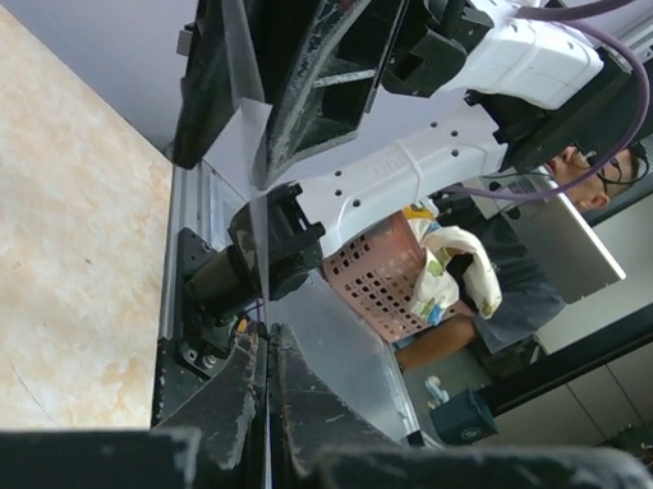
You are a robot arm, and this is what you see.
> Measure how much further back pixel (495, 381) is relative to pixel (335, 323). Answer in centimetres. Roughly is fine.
379
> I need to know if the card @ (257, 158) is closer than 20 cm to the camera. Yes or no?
Yes.
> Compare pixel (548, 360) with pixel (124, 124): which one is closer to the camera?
pixel (124, 124)
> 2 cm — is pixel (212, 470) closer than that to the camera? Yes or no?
No.
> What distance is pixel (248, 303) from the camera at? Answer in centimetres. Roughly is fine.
55
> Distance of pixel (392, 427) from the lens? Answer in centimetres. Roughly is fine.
86
